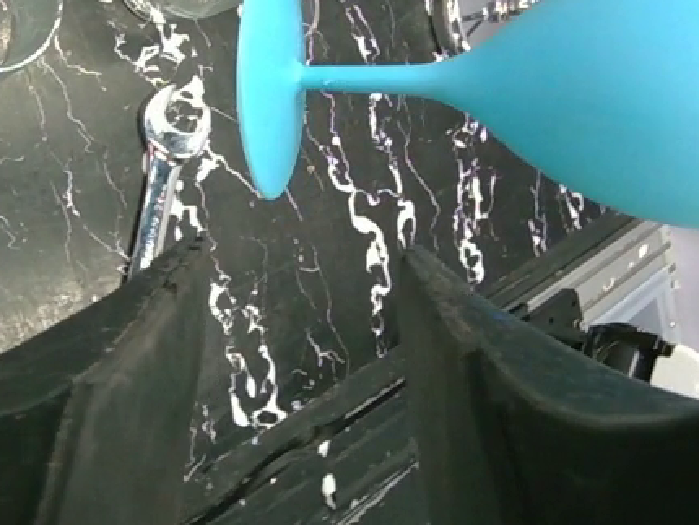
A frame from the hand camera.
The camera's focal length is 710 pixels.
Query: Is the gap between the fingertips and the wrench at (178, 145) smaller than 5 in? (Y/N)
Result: N
